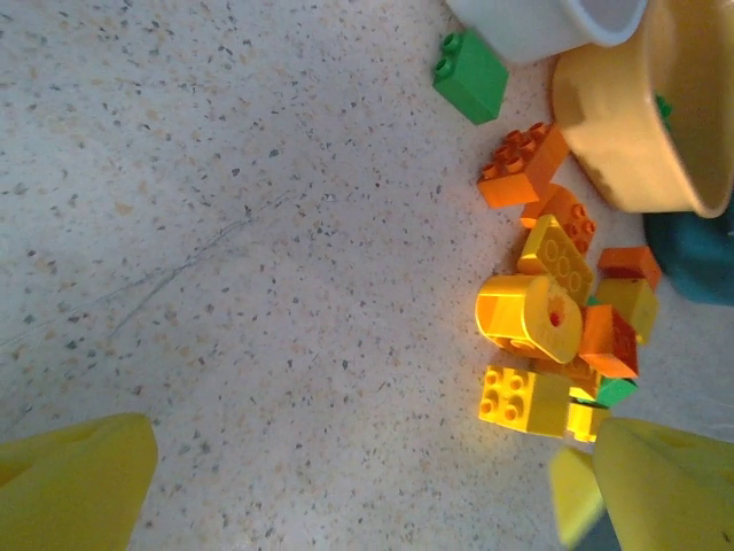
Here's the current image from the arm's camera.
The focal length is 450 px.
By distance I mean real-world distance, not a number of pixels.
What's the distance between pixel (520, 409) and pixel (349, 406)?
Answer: 0.096 meters
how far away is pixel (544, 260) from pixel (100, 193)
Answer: 0.225 meters
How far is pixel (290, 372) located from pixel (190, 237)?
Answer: 0.068 meters
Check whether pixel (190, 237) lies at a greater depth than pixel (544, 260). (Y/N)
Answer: N
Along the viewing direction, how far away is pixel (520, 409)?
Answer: 0.236 meters
